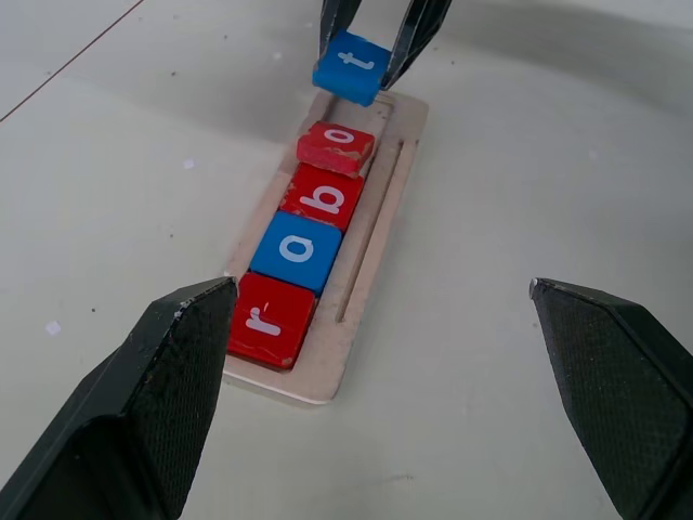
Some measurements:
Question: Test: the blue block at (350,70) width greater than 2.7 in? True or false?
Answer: False.

